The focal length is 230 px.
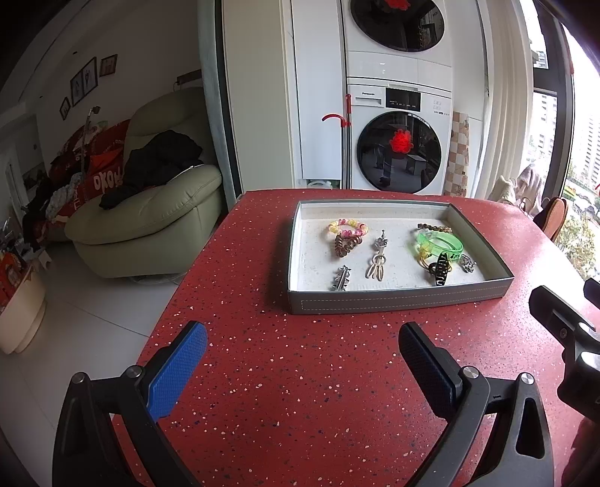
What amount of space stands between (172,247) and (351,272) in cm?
87.0

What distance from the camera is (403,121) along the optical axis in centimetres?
99.1

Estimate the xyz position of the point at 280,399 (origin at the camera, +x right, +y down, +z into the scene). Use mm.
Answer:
(-19, 123, 171)

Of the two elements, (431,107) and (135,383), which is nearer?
(135,383)

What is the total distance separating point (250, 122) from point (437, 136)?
985 millimetres

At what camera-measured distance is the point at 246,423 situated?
153 mm

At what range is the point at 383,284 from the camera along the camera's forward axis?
0.266 meters

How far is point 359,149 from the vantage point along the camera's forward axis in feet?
3.721

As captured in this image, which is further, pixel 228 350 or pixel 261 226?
pixel 261 226

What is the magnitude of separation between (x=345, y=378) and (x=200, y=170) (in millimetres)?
1043

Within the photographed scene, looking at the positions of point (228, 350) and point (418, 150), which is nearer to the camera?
point (228, 350)

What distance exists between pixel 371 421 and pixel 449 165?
147.0cm

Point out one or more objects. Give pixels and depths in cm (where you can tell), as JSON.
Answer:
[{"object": "braided band", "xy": [433, 227]}, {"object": "grey tray", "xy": [398, 300], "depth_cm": 22.4}, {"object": "brown coil tie", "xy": [344, 245]}, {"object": "red speckled table", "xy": [300, 393], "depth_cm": 17.5}, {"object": "white floor", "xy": [75, 318]}, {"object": "green sofa", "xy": [149, 224], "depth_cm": 80.1}]

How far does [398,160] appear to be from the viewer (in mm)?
1137

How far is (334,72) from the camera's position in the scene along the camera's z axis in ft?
2.992

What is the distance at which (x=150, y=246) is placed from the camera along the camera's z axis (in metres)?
0.877

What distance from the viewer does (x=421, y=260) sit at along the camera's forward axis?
0.942ft

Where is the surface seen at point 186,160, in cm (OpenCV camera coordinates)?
(-61.2, -50.5, 104.3)
